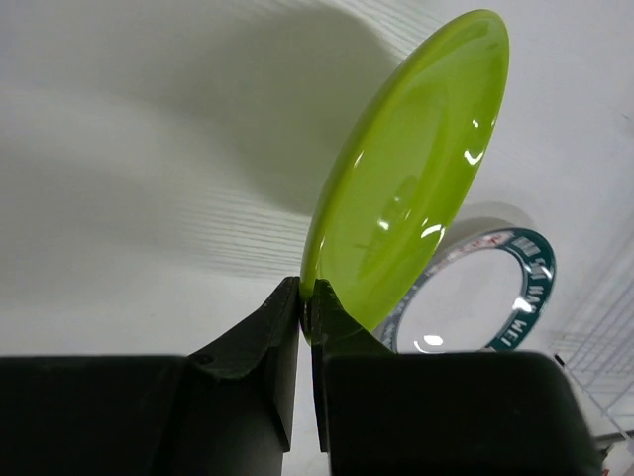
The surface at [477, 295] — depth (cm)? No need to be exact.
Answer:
33 centimetres.
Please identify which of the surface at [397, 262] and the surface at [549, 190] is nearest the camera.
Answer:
The surface at [397, 262].
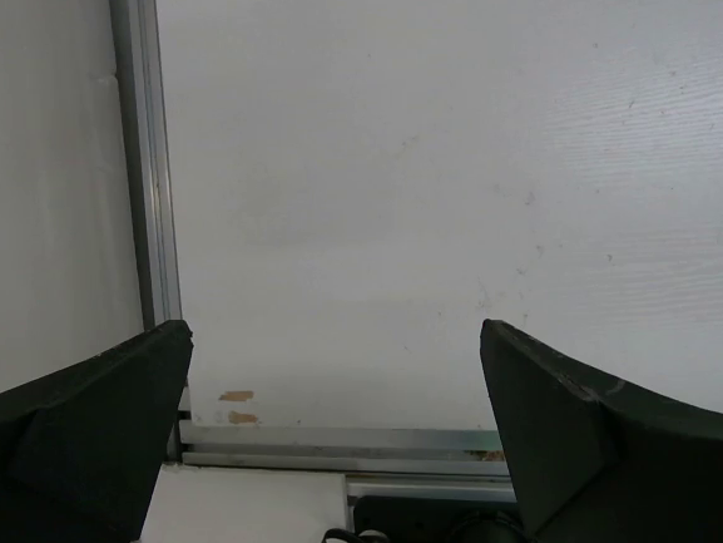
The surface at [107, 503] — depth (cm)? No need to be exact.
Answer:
10 centimetres.
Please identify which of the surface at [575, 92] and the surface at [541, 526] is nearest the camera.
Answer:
The surface at [541, 526].
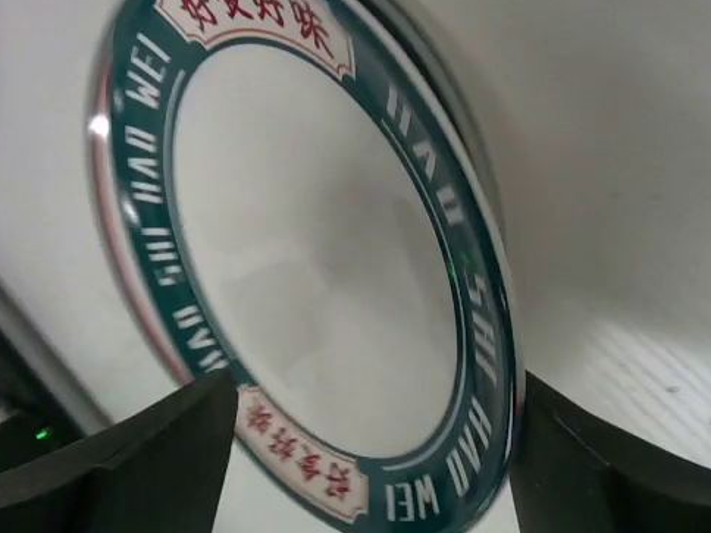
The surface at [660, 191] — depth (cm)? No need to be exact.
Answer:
14 centimetres.
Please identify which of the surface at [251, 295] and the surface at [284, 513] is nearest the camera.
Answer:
The surface at [251, 295].
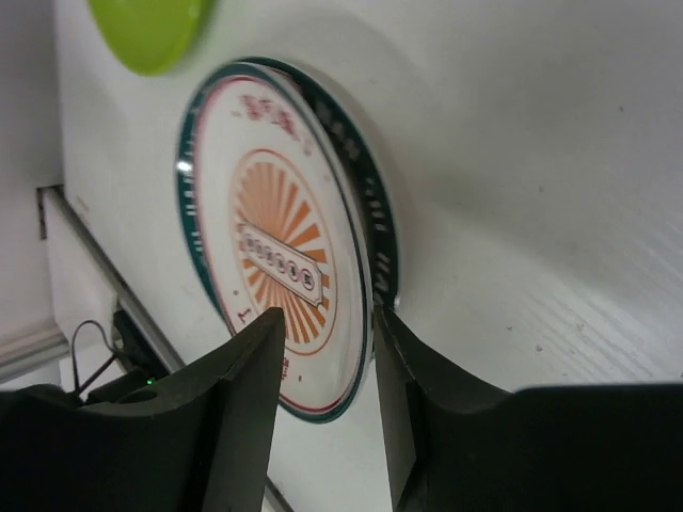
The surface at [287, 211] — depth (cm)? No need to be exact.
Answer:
21 centimetres.
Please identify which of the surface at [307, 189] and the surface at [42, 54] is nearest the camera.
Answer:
The surface at [307, 189].
